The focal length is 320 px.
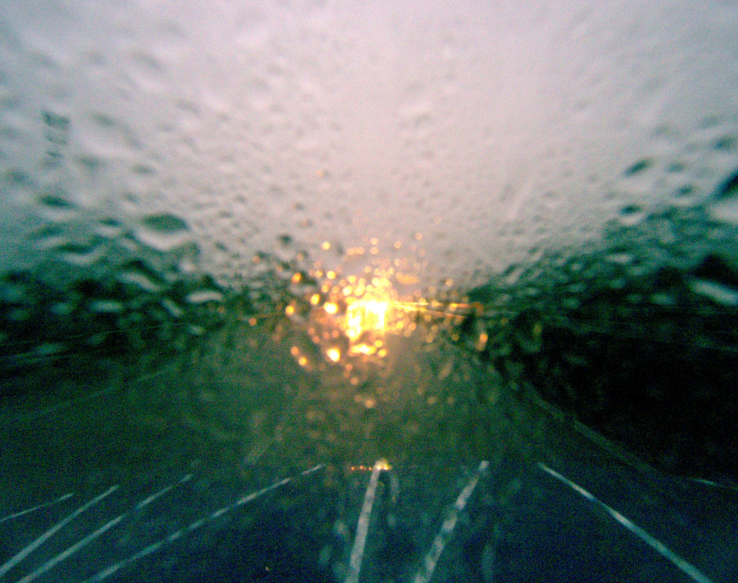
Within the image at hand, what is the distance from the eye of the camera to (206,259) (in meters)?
24.2

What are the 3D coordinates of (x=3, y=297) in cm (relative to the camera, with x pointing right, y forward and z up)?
(-1602, 1442, -29)

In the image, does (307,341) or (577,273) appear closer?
(307,341)

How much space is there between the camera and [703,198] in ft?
88.6

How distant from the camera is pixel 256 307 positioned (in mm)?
42854

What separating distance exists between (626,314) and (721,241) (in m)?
7.85

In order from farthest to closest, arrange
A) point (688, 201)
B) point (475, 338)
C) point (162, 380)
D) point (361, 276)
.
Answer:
point (688, 201)
point (475, 338)
point (162, 380)
point (361, 276)

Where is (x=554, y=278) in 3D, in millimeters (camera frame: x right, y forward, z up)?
(23182, 38869, 1576)

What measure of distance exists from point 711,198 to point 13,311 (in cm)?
4772

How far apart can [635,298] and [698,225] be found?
6915mm

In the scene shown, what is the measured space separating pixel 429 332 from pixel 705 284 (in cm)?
1985

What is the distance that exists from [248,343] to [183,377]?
5.93 m

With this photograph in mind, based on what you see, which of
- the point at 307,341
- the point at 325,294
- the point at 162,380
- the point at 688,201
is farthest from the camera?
the point at 325,294

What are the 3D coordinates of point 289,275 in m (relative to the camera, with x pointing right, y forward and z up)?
(-11.85, 47.36, 2.33)

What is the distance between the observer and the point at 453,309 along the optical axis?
55.1ft

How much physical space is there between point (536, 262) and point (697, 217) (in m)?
14.9

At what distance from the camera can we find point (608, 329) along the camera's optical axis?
4.88 m

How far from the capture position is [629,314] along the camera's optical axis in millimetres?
25051

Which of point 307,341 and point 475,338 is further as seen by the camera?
point 307,341

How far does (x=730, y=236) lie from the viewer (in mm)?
22977

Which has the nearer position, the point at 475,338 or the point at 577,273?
the point at 475,338

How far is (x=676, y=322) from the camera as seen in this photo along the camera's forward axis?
1767 cm

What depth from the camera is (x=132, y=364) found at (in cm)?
939
